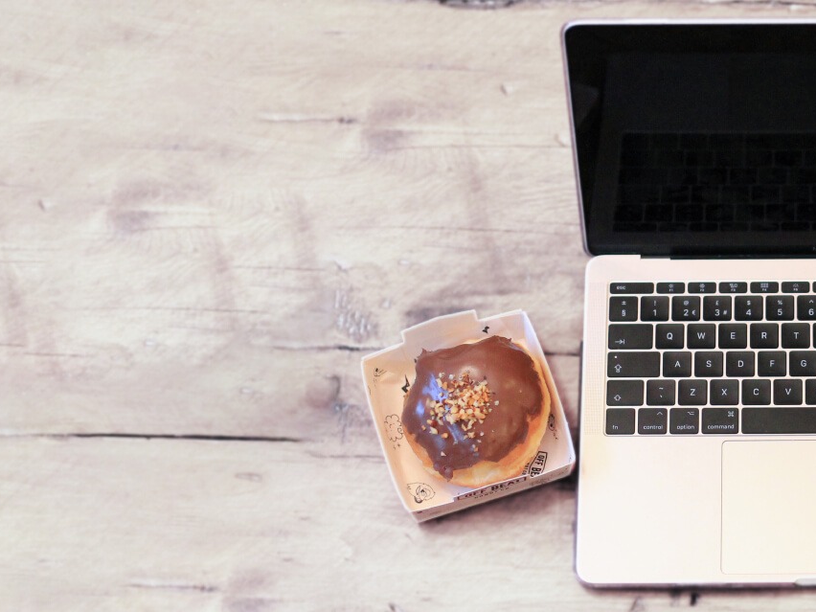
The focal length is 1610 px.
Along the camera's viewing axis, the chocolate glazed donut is 0.909 metres out.
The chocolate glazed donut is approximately 0.085 metres in width.
